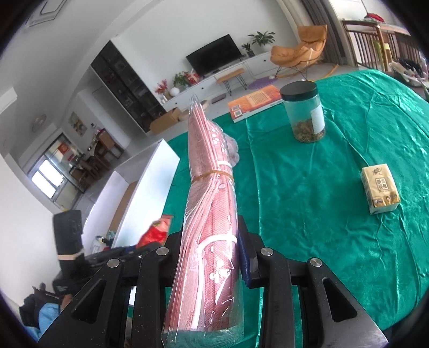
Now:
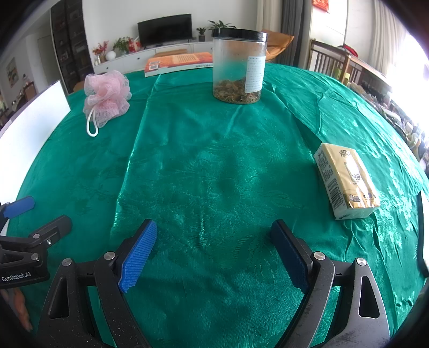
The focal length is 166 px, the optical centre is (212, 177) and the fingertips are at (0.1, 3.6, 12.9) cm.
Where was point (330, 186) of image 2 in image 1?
[367, 195]
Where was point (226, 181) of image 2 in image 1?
[313, 201]
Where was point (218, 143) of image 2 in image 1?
[306, 179]
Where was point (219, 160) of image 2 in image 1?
[308, 189]
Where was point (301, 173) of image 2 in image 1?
[353, 188]
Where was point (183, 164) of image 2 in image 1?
[290, 195]
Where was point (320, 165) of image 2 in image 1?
[363, 181]
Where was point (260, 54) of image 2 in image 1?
[317, 105]
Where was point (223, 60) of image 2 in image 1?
[295, 115]
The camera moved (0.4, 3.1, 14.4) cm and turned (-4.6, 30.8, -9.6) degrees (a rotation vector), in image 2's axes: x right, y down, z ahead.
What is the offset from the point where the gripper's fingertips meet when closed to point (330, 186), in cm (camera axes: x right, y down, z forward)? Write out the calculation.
Same point in image 1: (367, 195)
Lens distortion: too large to triangulate
Estimated depth ~ 12.3 cm
Right of the camera ~ 10.8 cm
Down from the camera ~ 0.8 cm
Offset = (right, down, depth) - fingertips = (10.8, 0.8, 12.3) - (0.1, 3.6, 12.9) = (10.7, -2.8, -0.6) cm
Between the fingers? no
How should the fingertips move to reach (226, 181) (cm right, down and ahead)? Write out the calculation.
Same point in image 1: (313, 201)
Lens distortion: too large to triangulate
Estimated depth ~ 14.6 cm
Right of the camera = (x - centre x) * depth / focal length = (226 - 212) * 14.6 / 166 = 1.2 cm
Down from the camera = (y - centre y) * depth / focal length = (181 - 177) * 14.6 / 166 = 0.4 cm
Offset = (right, down, depth) - fingertips = (1.2, 0.4, 14.6) - (0.1, 3.6, 12.9) = (1.1, -3.2, 1.7) cm
Between the fingers? no
